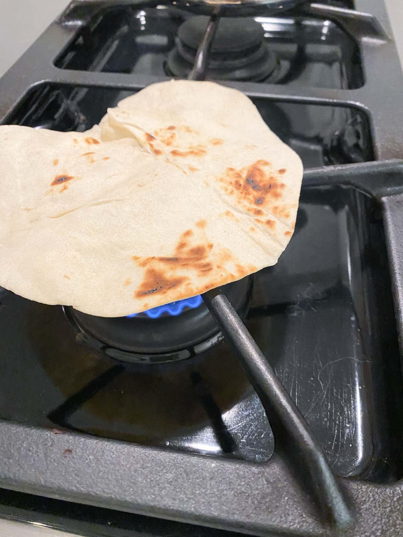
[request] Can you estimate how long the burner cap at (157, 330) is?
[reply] The length of the burner cap at (157, 330) is about 9.3 cm.
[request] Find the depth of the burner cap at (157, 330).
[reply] The z-distance from the camera to the burner cap at (157, 330) is 30.3 cm.
